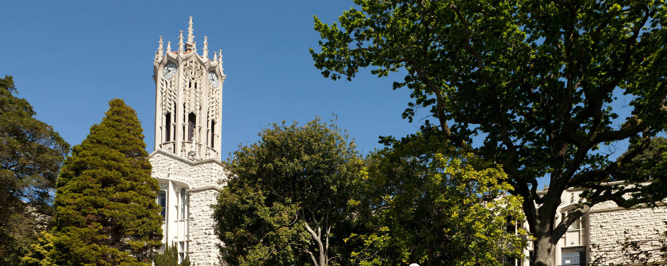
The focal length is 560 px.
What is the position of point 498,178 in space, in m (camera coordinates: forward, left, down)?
(17.81, -5.27, 1.47)

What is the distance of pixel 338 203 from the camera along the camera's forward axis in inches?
898

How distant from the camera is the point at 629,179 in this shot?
1525 cm

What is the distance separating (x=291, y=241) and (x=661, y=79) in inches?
525

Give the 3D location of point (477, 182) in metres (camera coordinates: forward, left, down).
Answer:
(18.00, -4.66, 1.61)

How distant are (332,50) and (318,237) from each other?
8013 mm

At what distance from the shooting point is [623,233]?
26391 millimetres

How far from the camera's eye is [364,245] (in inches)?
847

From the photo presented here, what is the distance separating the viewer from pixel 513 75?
15461 mm

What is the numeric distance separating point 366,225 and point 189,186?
14.1m

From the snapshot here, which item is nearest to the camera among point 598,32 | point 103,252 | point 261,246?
point 598,32

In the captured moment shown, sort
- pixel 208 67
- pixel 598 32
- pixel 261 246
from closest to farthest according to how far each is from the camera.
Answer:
pixel 598 32 < pixel 261 246 < pixel 208 67

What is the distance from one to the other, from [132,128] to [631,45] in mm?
23365

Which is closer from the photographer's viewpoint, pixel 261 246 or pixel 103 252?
pixel 261 246

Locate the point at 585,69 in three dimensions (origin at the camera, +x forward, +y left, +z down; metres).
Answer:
(14.93, -6.75, -1.72)

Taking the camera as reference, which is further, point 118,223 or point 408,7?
point 118,223

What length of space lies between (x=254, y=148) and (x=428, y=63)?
8.81m

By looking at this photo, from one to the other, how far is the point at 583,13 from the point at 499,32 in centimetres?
216

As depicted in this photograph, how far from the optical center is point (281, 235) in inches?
810

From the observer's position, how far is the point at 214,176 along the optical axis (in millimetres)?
30625

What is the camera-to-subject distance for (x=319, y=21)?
17.2m

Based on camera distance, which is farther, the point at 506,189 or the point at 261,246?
the point at 261,246

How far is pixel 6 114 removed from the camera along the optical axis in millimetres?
24219
